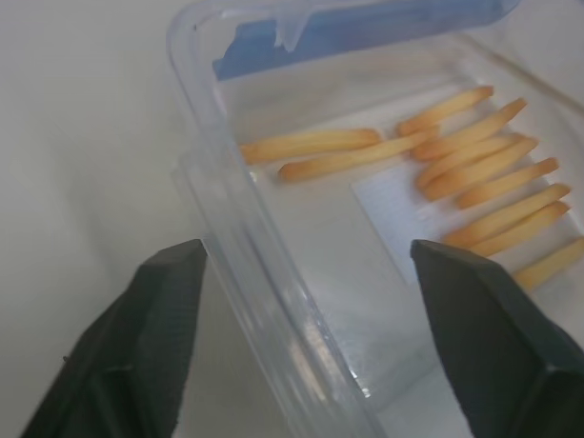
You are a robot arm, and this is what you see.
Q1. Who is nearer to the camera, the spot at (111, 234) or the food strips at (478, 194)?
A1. the spot at (111, 234)

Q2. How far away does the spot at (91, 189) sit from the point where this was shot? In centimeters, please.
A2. 13.3cm

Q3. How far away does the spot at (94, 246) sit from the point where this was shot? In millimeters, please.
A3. 128mm

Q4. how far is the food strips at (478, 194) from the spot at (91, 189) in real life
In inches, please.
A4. 6.5in

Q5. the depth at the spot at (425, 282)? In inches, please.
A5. 3.8in

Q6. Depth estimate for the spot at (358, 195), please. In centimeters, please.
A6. 16.2cm

